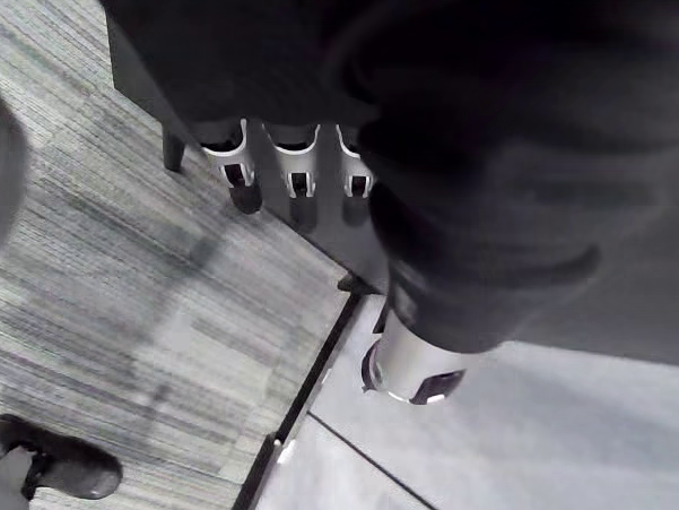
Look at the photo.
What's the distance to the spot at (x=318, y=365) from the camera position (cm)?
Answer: It's 73.7 cm away.
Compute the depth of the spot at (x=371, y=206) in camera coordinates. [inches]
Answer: Its depth is about 3.2 in.
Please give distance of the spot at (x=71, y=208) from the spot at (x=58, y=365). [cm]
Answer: Looks like 24.4 cm.
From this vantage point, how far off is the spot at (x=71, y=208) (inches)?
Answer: Close to 20.8 in.
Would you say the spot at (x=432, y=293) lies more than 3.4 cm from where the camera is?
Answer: Yep
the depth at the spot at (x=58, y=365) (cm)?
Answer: The camera is 52.9 cm from the spot at (x=58, y=365).
